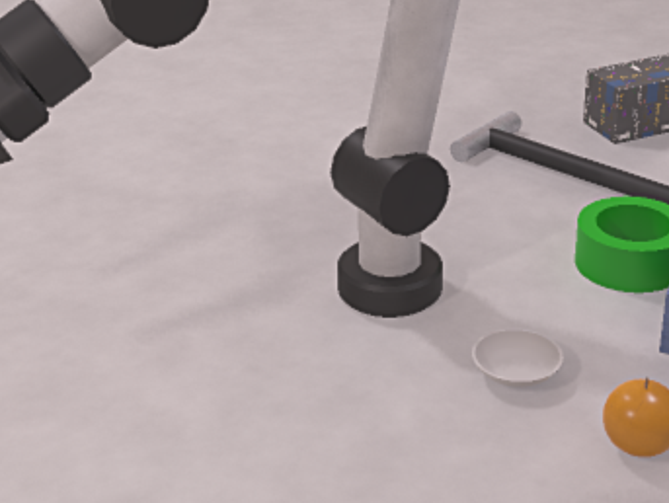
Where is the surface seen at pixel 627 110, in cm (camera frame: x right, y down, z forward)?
(35.0, -16.9, 151.3)

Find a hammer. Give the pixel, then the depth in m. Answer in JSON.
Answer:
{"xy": [562, 160], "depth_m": 1.452}

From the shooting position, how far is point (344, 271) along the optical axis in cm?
122.9

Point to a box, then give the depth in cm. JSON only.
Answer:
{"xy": [644, 98], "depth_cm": 151.5}

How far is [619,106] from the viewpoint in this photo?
1505 mm

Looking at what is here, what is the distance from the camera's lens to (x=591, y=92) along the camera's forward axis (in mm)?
1551

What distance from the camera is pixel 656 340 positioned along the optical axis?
1.176 m

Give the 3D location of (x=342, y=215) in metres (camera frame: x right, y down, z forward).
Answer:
(0.009, -0.040, 1.396)

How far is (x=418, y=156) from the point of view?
1.152m

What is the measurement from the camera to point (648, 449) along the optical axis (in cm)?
100.9

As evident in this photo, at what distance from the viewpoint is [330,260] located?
4.313ft

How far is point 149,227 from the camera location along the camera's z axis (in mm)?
1384
